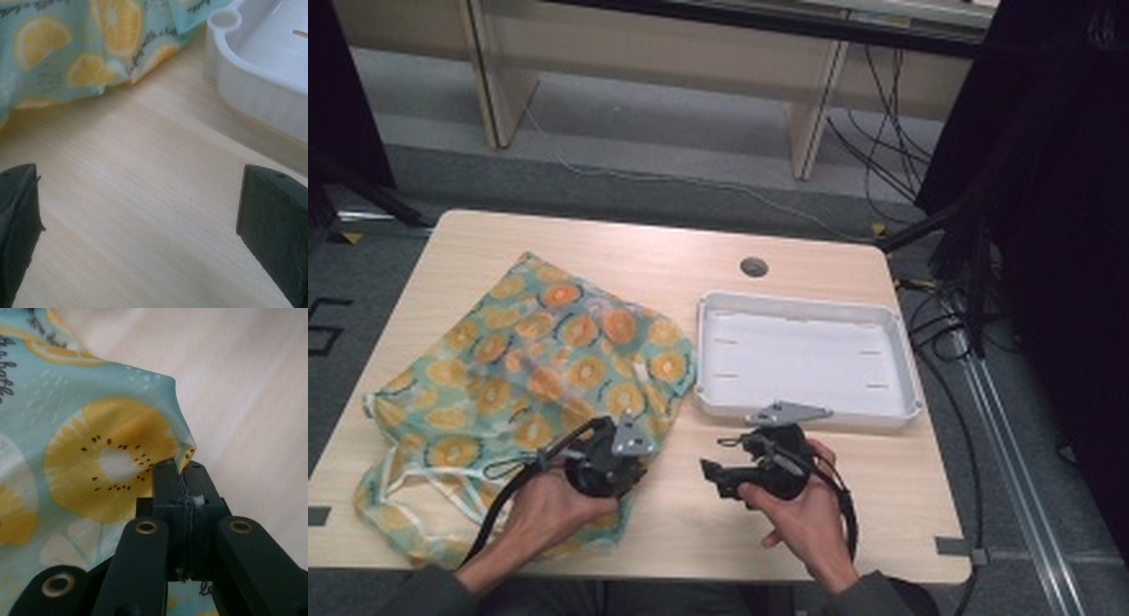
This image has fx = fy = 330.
Judge whether the bag located at x=53, y=40 lies more than 7 centimeters away from the camera. Write 1 for yes and 0 for no.
=> 1
Camera distance of the spot at x=212, y=186?
=> Approximately 17.1 centimeters
what is distance of the spot at x=29, y=97 to the camera
=> Approximately 16.9 centimeters
Which is nearer to the camera, would you say: the spot at x=51, y=149 or the spot at x=28, y=195?
=> The spot at x=28, y=195
At what distance from the camera does the spot at x=104, y=0 appear?
=> Approximately 17.9 centimeters
Compute the depth of the spot at x=85, y=54 in camera coordinates.
=> Approximately 17.7 centimeters
Check whether the distance from the camera to the spot at x=209, y=83 exceeds 40 centimeters. Write 1 for yes and 0 for no.
=> 0
